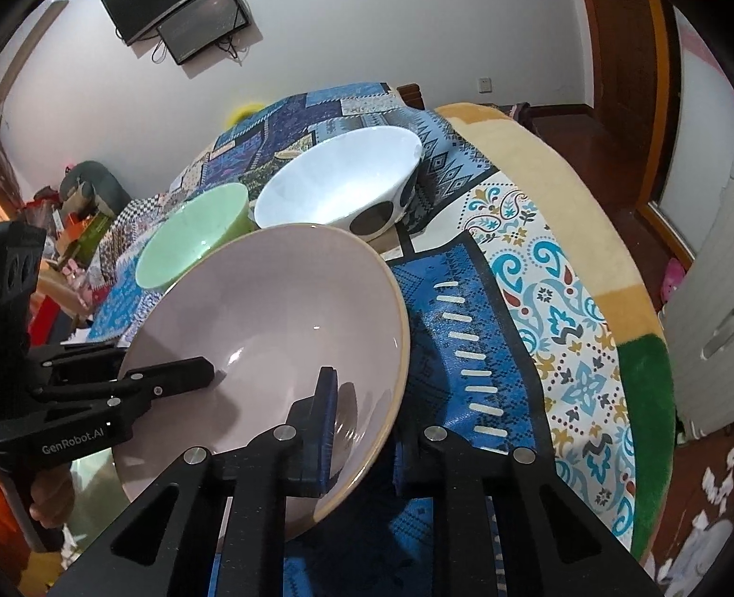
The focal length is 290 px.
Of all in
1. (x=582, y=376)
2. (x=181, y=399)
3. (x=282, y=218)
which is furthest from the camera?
(x=282, y=218)

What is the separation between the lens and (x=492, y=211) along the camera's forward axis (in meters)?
0.162

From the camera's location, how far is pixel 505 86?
121.2cm

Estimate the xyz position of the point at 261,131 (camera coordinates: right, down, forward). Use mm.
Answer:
(-258, -421, 612)

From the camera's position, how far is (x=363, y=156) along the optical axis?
251 mm

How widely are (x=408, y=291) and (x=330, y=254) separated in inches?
1.99

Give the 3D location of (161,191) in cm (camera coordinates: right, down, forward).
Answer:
(-122.3, -65.8, 135.1)

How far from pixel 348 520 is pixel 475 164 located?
22.6 centimetres

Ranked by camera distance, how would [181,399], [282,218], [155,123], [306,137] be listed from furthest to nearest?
[155,123], [306,137], [282,218], [181,399]

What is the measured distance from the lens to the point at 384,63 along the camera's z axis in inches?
43.15

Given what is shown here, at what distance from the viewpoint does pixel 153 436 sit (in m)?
0.109

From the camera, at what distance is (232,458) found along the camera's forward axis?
0.217 feet

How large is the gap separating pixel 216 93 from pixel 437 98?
114.0 centimetres

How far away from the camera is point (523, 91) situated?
4.044 ft

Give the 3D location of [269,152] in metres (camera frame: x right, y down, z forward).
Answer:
(-0.195, -0.298, 0.517)

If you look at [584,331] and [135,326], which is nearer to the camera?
[584,331]

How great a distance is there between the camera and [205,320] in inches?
6.25

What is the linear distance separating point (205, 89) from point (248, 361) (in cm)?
155.0

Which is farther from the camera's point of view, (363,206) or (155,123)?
(155,123)

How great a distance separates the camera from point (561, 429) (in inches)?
3.69

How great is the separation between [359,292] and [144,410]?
119 millimetres

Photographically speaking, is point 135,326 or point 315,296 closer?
point 315,296

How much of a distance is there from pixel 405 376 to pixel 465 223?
125 mm
